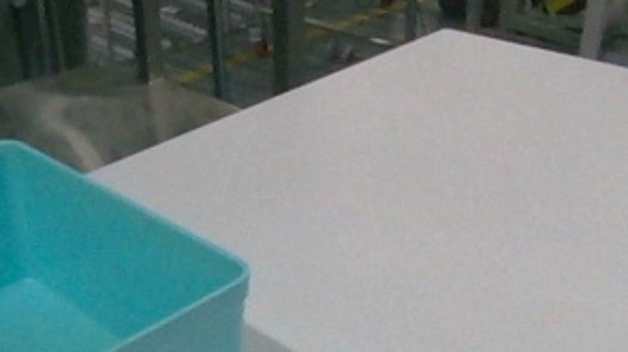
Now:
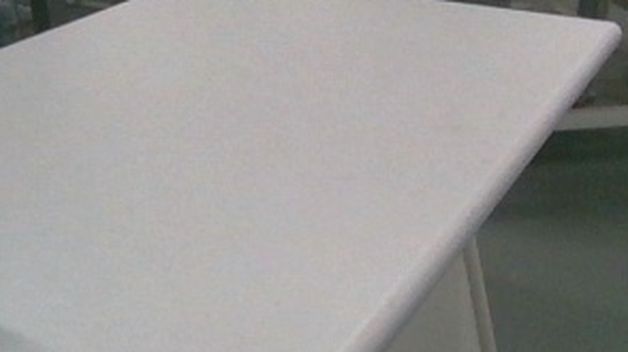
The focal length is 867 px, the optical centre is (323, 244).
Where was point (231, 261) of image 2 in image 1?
[501, 333]
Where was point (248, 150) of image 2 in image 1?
[505, 224]
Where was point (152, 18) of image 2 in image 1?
[403, 76]
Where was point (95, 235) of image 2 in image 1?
[382, 294]
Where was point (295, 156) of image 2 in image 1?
[548, 235]
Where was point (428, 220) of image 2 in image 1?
out of view
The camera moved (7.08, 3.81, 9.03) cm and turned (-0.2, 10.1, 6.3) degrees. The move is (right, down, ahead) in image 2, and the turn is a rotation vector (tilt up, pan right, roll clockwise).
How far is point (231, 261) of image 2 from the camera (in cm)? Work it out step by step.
Match in image 1: (501, 333)
Lens distortion: small
Corrected for the turn = (501, 333) rotated by (0.2, -10.1, -6.3) degrees = (354, 317)
Disparity in x = 354 − 231 = 123 px
Pixels from centre = 354 − 323 = 31 px
Depth = (focal length × move right − pixels from centre × move ahead) / disparity = (867 × 7.08 − 31 × 9.03) / 123 = (6138.36 − 279.93) / 123 = 5858.43 / 123 = 47.6 cm
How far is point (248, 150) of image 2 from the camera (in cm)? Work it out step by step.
Match in image 1: (505, 224)
Lens distortion: small
Corrected for the turn = (505, 224) rotated by (0.2, -10.1, -6.3) degrees = (347, 210)
Disparity in x = 347 − 248 = 99 px
Pixels from centre = 347 − 323 = 24 px
Depth = (focal length × move right − pixels from centre × move ahead) / disparity = (867 × 7.08 − 24 × 9.03) / 99 = (6138.36 − 216.72) / 99 = 5921.64 / 99 = 59.8 cm
